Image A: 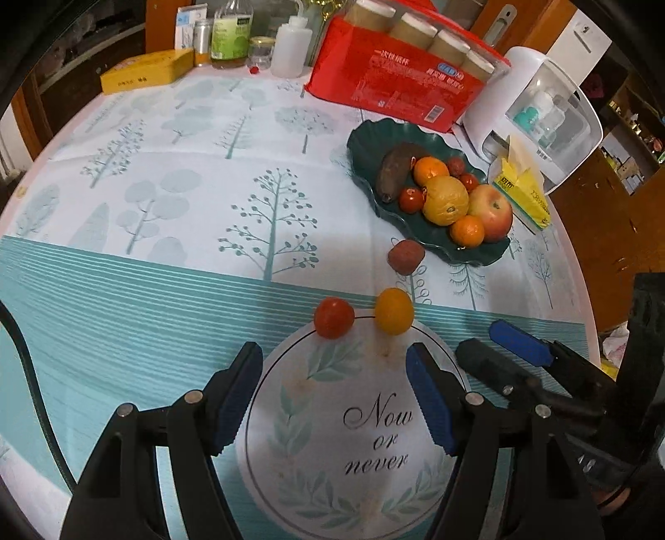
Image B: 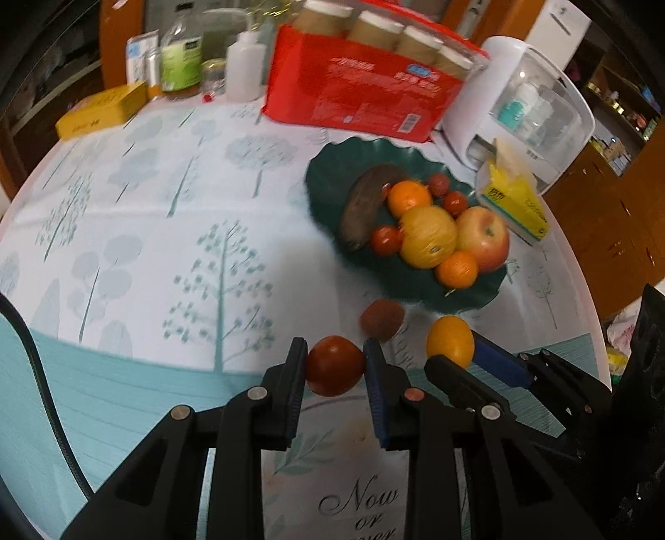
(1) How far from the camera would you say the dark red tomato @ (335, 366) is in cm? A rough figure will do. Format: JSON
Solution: {"estimate_cm": 11}
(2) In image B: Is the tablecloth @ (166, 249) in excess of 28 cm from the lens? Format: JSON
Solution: {"estimate": false}
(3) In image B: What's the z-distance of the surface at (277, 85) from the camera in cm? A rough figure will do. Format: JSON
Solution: {"estimate_cm": 26}
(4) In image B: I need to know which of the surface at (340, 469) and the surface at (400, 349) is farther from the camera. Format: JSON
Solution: {"estimate": "surface at (400, 349)"}
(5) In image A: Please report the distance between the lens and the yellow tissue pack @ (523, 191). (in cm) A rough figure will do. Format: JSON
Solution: {"estimate_cm": 32}
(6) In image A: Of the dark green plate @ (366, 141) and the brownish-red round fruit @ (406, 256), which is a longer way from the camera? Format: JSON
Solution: {"estimate": "dark green plate"}
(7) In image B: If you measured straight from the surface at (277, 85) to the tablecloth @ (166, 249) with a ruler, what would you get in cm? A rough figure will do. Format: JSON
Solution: {"estimate_cm": 25}
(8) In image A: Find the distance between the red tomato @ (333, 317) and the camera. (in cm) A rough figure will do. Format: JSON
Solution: {"estimate_cm": 17}
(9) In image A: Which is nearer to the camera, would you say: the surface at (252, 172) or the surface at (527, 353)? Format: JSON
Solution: {"estimate": "surface at (527, 353)"}
